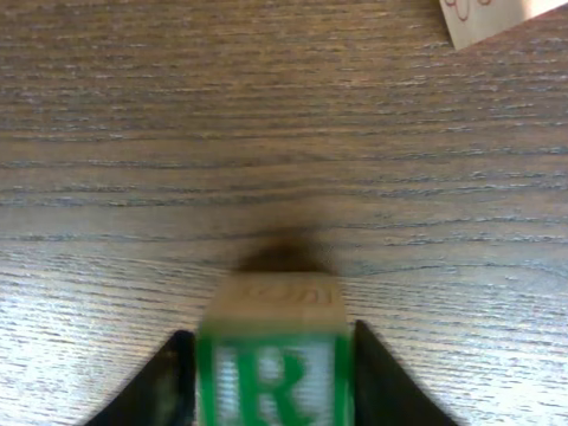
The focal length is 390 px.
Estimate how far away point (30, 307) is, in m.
0.119
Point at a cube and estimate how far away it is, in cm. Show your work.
Location: (273, 342)
Edges: (197, 349), (350, 349)
Span in the image = 350 - 197 = 153 px
Real span: about 3.1 cm
Distance = focal length * real span / span in the image = 390 * 3.1 / 153 = 7.9 cm
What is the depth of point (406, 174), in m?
0.098
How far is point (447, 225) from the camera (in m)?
0.099
